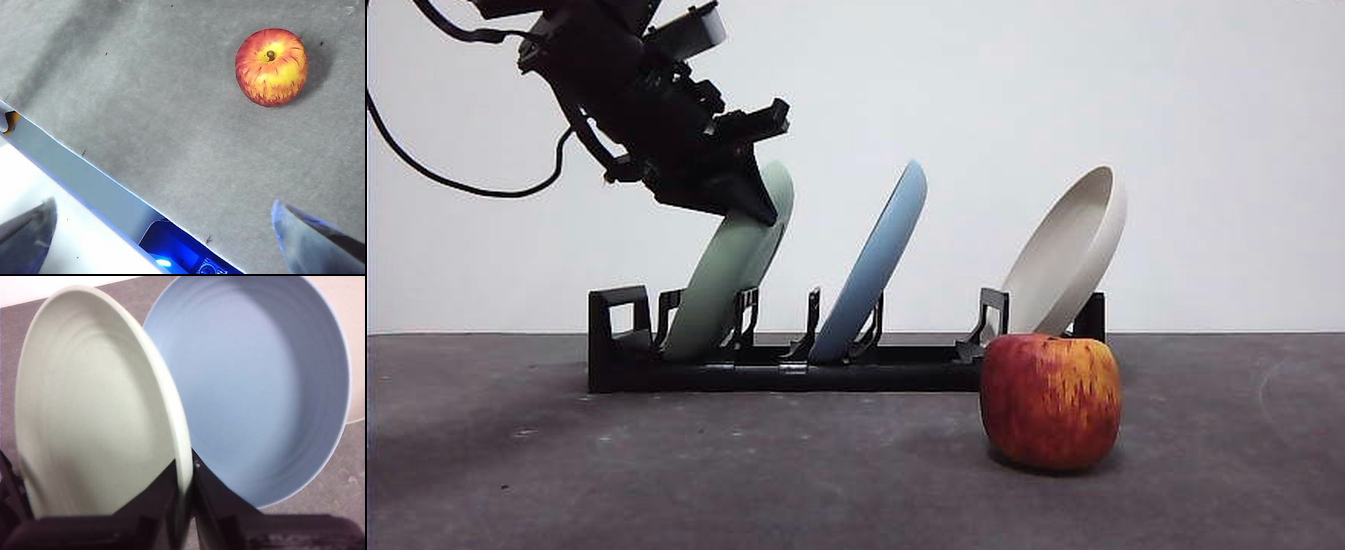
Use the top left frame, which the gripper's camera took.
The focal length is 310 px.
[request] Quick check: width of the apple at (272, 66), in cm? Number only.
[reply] 6.7
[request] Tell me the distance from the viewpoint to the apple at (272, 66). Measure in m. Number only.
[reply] 0.297
